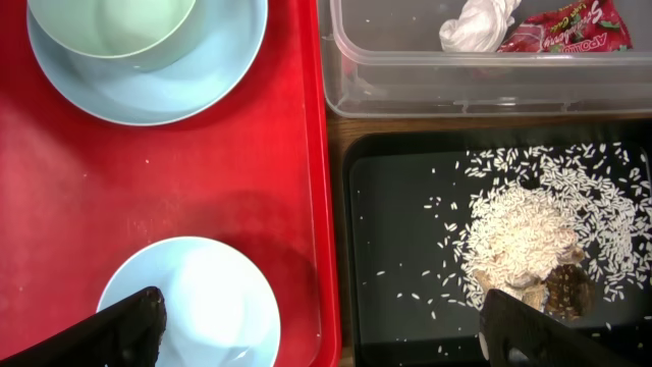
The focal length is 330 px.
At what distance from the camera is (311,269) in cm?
25.7

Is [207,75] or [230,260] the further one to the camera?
[207,75]

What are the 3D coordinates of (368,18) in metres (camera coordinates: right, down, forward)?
(0.038, -0.138, 0.278)

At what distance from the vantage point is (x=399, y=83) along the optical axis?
0.702ft

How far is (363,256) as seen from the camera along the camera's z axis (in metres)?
0.258

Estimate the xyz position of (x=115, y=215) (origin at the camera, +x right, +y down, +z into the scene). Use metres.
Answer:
(-0.163, 0.026, 0.258)

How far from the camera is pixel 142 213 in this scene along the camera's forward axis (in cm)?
25.9

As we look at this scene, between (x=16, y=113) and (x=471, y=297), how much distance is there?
39.2cm

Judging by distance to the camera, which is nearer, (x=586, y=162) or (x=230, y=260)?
(x=230, y=260)

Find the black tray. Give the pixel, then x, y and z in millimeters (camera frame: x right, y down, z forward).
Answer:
(409, 234), at (68, 42, 261)

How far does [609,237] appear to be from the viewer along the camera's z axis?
0.265 m

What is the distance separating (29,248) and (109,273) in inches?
2.61

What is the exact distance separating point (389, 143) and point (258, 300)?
15.6cm

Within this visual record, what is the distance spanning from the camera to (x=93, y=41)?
0.256 m

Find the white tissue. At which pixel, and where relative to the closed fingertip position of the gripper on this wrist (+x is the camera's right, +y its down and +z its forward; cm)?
[479,24], offset (11.6, -15.1, 14.7)

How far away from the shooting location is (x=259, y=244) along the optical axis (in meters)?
0.258

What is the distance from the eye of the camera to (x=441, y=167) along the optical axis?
10.52 inches

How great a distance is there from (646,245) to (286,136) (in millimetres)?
304
